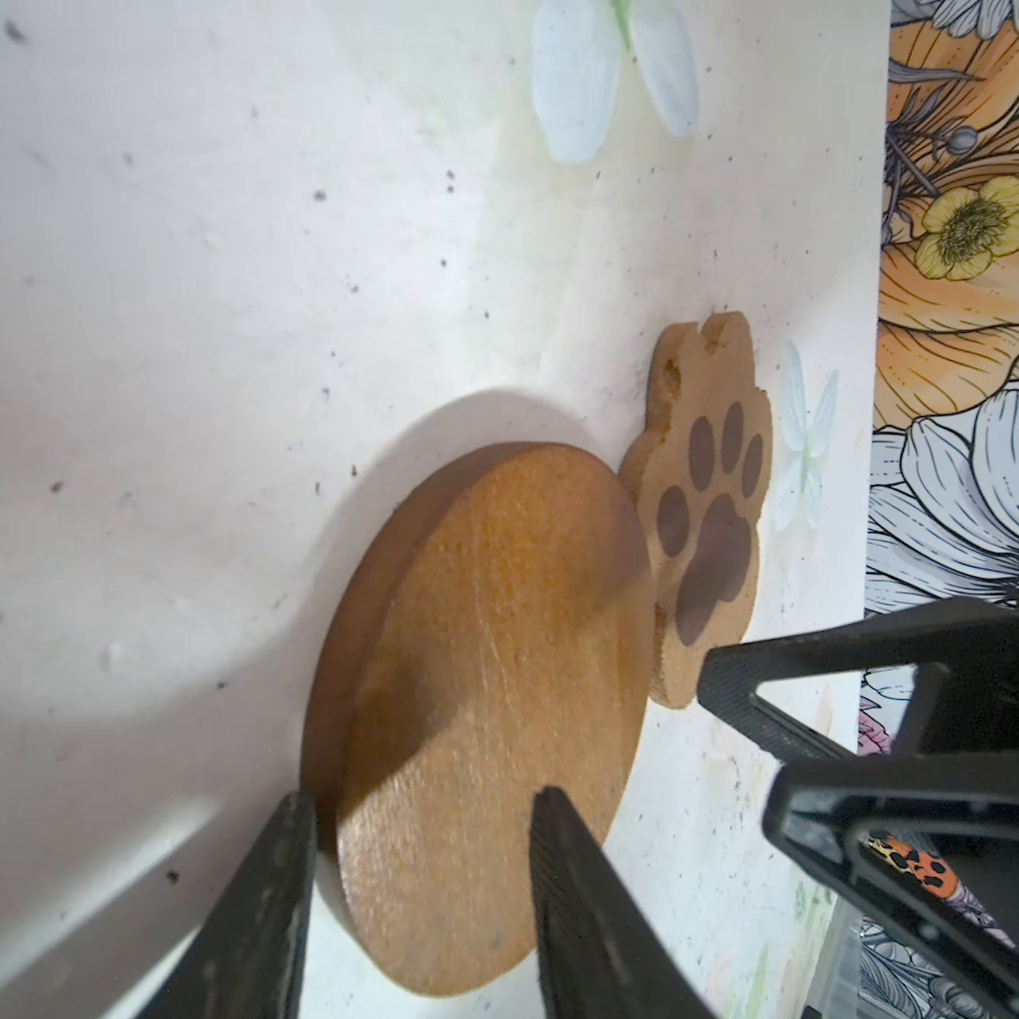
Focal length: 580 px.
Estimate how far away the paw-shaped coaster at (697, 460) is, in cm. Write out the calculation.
Real size: about 12.2 cm
Opposite edges: (667, 705), (713, 314)
Apparent size = sqrt((713 - 667)^2 + (705 - 314)^2) = 394 px
Distance from the camera = focal length * real size / apparent size = 580 * 12.2 / 394 = 18.0 cm
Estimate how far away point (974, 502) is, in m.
0.449
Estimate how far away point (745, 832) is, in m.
0.287
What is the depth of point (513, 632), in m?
0.119
